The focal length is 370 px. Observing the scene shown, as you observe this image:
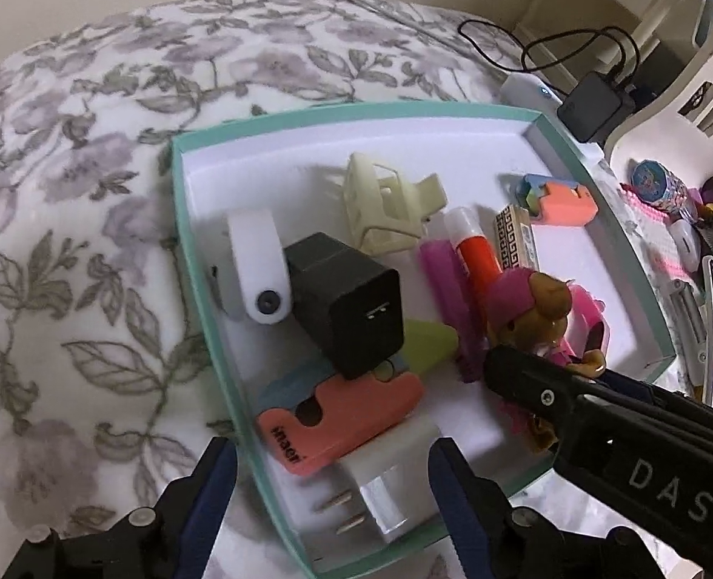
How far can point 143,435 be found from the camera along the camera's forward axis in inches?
5.65

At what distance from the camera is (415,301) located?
200mm

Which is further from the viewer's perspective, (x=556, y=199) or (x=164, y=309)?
(x=556, y=199)

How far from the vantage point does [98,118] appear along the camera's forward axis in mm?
213

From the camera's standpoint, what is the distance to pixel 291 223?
0.667 ft

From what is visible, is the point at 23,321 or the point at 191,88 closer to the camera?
the point at 23,321

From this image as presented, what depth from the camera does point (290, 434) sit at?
0.139 m

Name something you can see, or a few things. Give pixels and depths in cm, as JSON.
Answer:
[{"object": "white charger", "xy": [387, 494], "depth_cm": 13.1}]

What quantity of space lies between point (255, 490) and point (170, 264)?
0.123 metres

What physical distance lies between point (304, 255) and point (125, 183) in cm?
14.2

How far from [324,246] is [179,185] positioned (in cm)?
8.4

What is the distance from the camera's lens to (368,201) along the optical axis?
18.2 cm

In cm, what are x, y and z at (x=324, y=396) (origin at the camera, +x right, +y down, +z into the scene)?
(-1.3, 4.4, 14.9)

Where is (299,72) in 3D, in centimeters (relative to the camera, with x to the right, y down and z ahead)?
(-4.3, -18.1, 26.8)

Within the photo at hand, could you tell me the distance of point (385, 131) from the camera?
0.806 feet

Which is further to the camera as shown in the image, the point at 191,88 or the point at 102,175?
the point at 191,88

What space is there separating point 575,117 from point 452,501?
13.19 inches

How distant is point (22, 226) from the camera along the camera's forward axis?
16.9 centimetres
